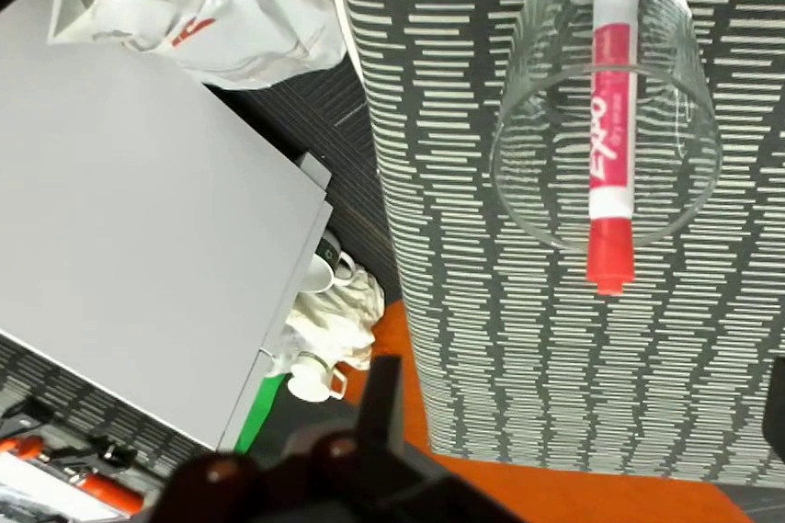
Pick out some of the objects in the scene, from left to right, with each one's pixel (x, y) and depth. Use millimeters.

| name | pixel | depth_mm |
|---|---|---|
| orange clamp | [110, 492] | 751 |
| white mug | [311, 379] | 1310 |
| white mug | [323, 273] | 1140 |
| white cloth | [335, 324] | 1200 |

